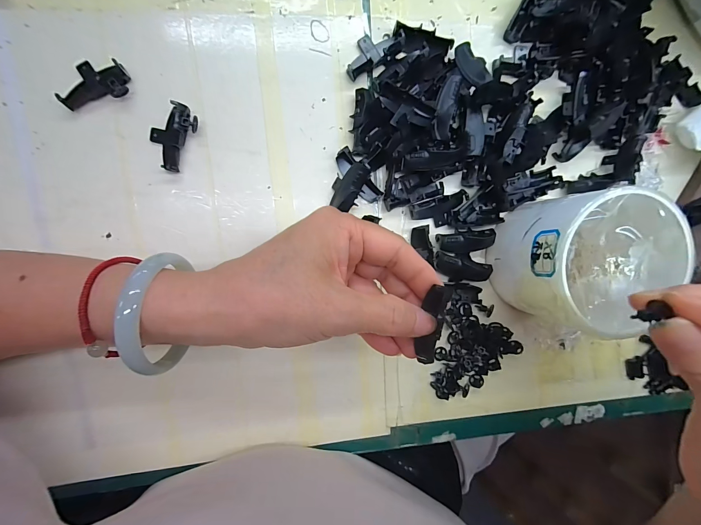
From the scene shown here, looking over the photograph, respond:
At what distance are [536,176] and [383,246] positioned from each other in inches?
6.13

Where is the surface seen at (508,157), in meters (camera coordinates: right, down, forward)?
(0.106, -0.071, 0.216)

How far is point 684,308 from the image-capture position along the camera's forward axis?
0.128 metres

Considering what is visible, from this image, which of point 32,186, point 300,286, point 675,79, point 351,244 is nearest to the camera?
point 300,286

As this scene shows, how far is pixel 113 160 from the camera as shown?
0.203 meters

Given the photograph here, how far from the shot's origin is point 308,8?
214 millimetres

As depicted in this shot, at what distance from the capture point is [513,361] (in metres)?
0.255

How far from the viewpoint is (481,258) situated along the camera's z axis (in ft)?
0.807

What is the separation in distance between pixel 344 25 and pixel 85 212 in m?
0.212

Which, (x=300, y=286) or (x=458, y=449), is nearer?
(x=300, y=286)

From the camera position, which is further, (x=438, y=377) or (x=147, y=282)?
(x=438, y=377)

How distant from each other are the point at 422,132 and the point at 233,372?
0.699ft

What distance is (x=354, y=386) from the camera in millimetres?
240

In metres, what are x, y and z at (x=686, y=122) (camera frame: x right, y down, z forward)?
(0.252, -0.105, 0.245)

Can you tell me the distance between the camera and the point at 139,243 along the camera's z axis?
0.210 m

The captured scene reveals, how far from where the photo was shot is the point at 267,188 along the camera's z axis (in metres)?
0.218

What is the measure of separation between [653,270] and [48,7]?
39.5 cm

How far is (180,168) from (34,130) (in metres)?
0.087

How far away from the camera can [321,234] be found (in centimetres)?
15.1

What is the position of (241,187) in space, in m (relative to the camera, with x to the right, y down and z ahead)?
(-0.075, -0.051, 0.215)

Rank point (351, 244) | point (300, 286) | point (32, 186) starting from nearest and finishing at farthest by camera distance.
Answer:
point (300, 286) → point (351, 244) → point (32, 186)

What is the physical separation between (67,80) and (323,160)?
0.163 m
